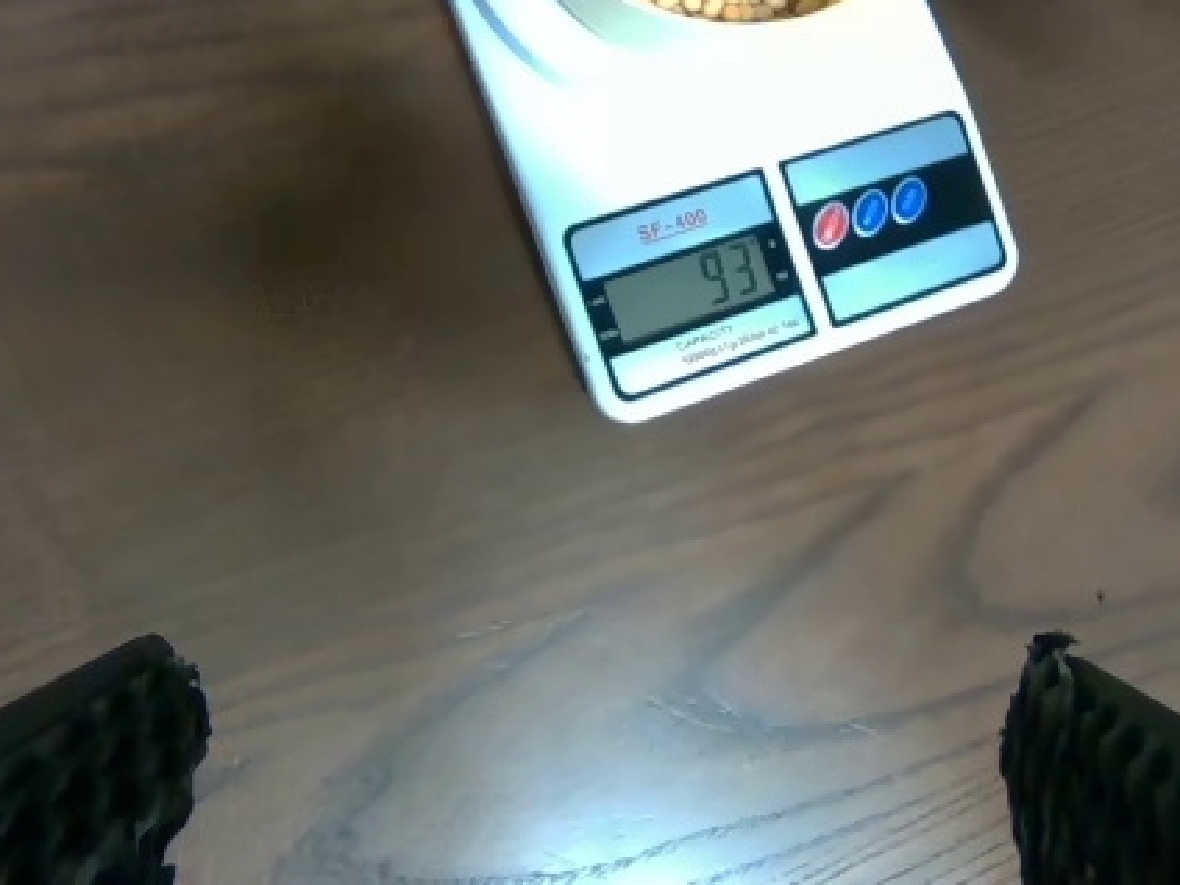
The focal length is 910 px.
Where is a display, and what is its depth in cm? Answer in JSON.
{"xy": [711, 282], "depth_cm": 28.0}
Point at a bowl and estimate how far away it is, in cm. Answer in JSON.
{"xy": [624, 20], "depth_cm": 23.4}
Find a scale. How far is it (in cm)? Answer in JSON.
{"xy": [755, 173], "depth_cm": 28.3}
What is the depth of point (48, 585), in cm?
25.2
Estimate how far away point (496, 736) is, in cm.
26.5
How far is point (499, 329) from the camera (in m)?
0.284
